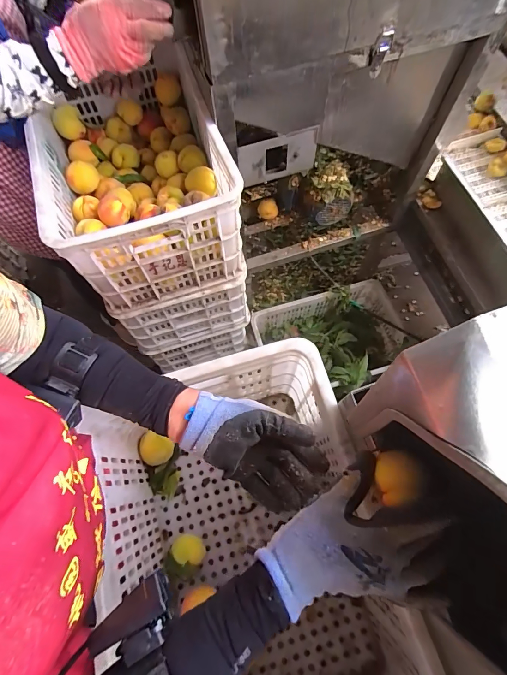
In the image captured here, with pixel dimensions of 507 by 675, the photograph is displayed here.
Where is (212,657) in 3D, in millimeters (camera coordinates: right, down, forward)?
(-32, 252, 273)

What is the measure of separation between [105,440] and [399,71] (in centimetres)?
92.8

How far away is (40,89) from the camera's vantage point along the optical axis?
20.33 inches

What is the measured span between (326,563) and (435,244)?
123.1 centimetres

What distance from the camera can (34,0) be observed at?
25.20 inches

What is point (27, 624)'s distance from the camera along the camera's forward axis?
0.710 feet

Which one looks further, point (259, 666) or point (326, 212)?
point (326, 212)

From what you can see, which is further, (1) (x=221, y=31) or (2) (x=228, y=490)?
(2) (x=228, y=490)

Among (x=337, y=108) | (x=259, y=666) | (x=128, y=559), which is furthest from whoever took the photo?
(x=337, y=108)

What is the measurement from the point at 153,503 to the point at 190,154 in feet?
2.414

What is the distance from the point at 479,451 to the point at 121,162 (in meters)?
0.940

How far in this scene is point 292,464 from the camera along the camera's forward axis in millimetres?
415

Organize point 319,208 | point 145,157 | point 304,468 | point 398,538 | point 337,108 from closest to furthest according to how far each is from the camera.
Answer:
1. point 398,538
2. point 304,468
3. point 337,108
4. point 145,157
5. point 319,208

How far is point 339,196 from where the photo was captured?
1105 mm

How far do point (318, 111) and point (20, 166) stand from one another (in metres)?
0.650

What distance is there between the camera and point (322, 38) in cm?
58.1

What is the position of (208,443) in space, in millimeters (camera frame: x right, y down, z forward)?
(-47, 112, 369)

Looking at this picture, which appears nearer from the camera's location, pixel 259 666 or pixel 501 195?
pixel 259 666

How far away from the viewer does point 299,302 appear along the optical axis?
1.381 meters

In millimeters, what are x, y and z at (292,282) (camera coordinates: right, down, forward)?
(190, -268, 1692)

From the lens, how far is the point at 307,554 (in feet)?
0.945

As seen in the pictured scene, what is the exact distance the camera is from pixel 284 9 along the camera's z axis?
20.87 inches

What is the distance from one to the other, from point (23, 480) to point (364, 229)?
1250 millimetres
